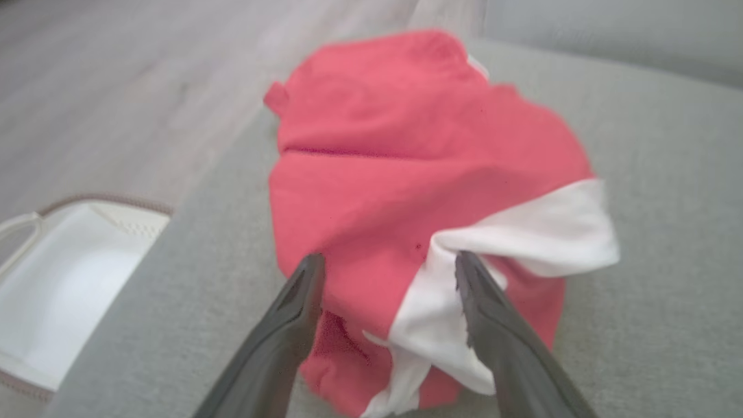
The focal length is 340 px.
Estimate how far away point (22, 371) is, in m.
0.342
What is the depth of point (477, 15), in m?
1.286
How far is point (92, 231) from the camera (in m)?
0.467
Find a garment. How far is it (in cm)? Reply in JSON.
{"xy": [415, 198], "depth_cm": 11.3}
